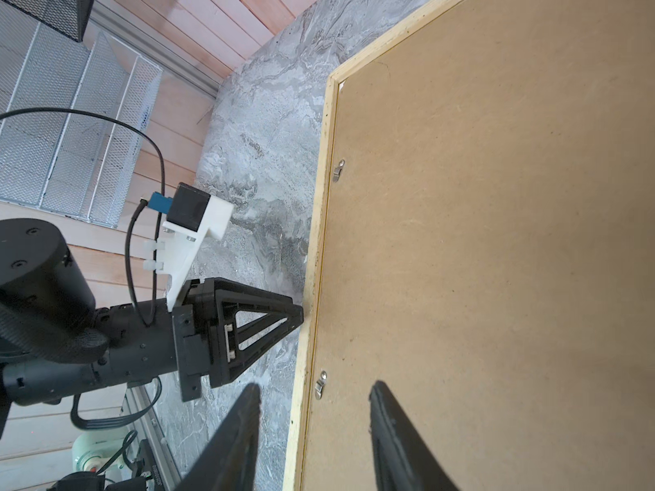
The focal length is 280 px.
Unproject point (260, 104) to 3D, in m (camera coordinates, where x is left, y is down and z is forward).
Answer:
(0.121, -0.237, 0.485)

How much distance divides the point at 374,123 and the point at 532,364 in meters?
0.216

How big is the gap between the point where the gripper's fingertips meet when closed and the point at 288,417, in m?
0.220

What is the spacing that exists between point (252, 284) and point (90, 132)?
0.436 meters

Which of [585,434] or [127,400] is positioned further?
[127,400]

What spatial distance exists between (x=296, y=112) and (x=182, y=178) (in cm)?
46.3

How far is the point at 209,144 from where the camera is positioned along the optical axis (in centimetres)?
63.8

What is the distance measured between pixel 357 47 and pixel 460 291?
29.1 cm

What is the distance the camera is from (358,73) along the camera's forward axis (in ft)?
0.997

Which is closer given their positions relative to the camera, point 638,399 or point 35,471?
point 638,399

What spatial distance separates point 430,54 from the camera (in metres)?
0.248

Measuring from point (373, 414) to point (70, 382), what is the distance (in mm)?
218

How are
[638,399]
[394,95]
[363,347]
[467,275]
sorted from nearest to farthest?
1. [638,399]
2. [467,275]
3. [363,347]
4. [394,95]

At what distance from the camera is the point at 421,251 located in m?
0.209

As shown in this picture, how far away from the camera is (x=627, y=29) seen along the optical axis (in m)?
0.162

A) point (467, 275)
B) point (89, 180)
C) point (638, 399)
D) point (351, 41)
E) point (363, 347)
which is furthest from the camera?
point (89, 180)

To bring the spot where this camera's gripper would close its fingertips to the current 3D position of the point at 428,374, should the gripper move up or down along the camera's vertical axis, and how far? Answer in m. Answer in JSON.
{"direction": "down", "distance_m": 0.033}

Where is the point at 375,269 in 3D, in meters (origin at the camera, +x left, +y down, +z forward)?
(-0.039, 0.018, 0.233)

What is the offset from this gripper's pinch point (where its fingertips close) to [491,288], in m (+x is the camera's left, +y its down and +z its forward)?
(-0.108, -0.024, 0.083)

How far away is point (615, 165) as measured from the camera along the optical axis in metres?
0.153

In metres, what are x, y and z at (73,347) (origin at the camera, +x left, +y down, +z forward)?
(0.163, 0.061, 0.169)

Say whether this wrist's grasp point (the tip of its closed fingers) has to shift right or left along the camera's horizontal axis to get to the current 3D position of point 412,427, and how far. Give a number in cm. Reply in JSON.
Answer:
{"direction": "right", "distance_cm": 2.8}

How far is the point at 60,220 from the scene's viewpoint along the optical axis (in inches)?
22.03

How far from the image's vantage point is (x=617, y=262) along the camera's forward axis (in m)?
0.145

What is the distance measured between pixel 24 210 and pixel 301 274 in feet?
2.018

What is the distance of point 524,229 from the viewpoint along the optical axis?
174mm
